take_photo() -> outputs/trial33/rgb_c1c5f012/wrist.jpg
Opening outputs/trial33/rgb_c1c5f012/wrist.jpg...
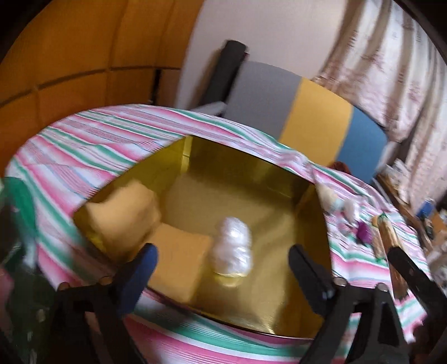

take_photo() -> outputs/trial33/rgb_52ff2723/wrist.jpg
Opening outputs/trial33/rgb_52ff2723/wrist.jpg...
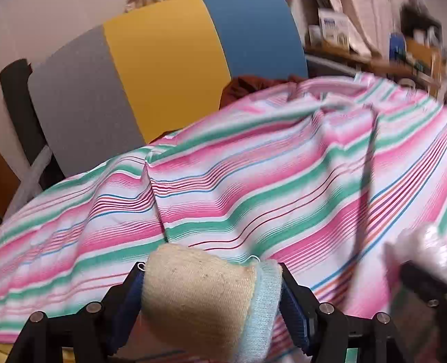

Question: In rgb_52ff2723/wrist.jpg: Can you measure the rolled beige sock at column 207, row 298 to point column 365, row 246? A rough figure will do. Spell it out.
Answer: One hundred thirty-two millimetres

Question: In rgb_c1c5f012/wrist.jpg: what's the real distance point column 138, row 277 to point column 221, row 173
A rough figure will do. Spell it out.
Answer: Two hundred seventy-six millimetres

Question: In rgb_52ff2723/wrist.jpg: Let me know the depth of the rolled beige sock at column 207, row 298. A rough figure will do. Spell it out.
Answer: Eighty-one millimetres

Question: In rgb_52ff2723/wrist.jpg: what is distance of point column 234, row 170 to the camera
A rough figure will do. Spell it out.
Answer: Two hundred forty-one millimetres

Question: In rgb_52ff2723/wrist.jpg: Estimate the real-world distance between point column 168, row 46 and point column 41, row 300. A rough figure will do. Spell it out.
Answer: Seven hundred sixty-four millimetres

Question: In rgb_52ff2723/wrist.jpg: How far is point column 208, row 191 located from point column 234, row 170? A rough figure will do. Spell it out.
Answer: Thirty-eight millimetres

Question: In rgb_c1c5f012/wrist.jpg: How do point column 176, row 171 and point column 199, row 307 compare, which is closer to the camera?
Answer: Point column 199, row 307

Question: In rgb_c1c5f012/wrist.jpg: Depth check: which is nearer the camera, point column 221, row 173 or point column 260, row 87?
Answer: Point column 221, row 173

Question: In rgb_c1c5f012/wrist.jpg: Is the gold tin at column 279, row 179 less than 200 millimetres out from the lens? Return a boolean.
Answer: False

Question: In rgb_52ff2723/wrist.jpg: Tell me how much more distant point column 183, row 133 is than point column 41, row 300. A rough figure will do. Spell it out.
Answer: One hundred seventy-five millimetres

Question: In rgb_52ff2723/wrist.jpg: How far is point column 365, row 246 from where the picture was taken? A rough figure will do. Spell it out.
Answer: One hundred thirty-five millimetres

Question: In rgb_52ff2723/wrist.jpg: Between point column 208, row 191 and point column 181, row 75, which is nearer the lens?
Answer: Point column 208, row 191

